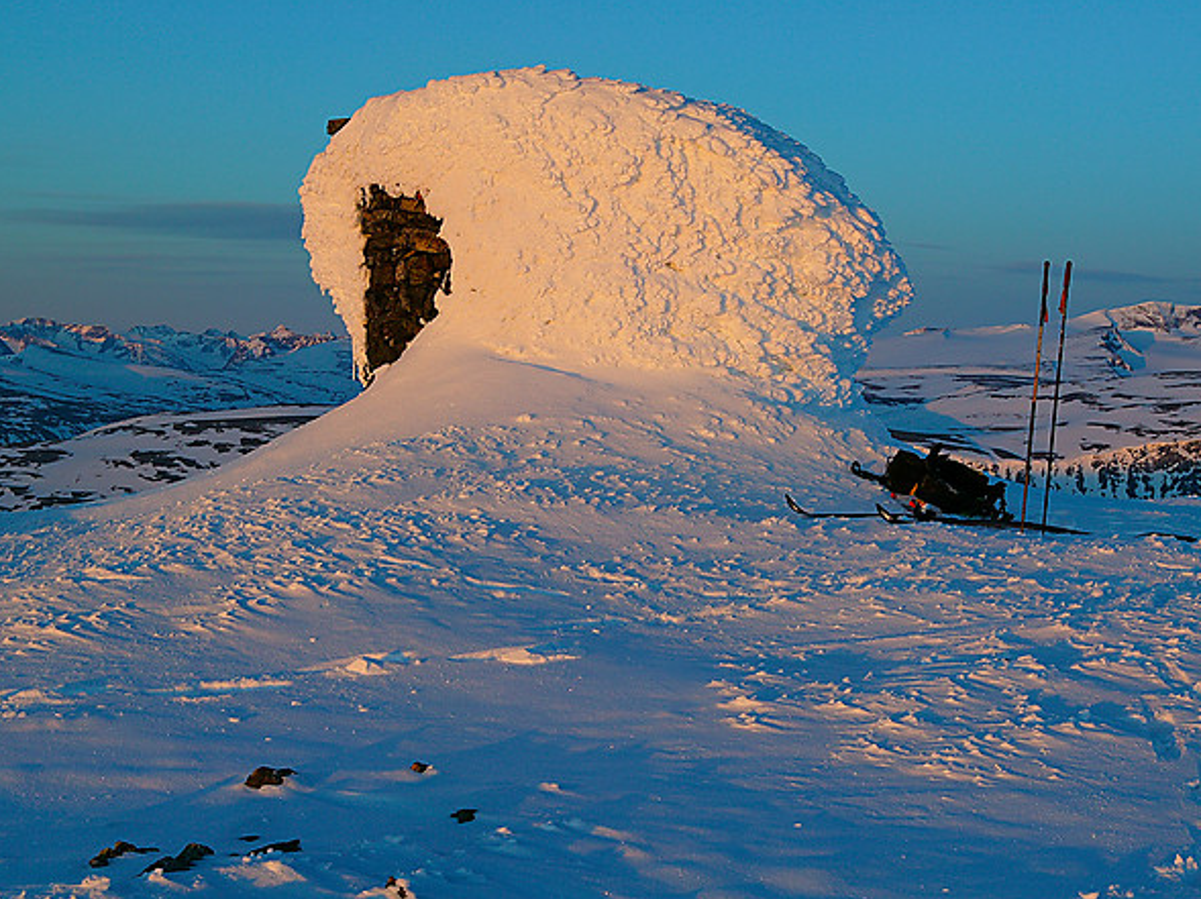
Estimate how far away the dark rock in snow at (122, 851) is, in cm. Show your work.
Opposite edges: (88, 865), (154, 847)
Physical span ~ 30.2 cm
Span in pixels = sqrt((154 - 88)**2 + (865 - 847)**2) = 68 px
Focal length ~ 1170 px
Distance from the camera = focal length * physical span / span in pixels = 1170 * 30.2 / 68 = 519.6 cm
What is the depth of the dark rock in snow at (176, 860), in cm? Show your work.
Opposite edges: (147, 873), (204, 844)
Physical span ~ 28.0 cm
Span in pixels = sqrt((204 - 147)**2 + (873 - 844)**2) = 64 px
Distance from the camera = focal length * physical span / span in pixels = 1170 * 28.0 / 64 = 511.9 cm
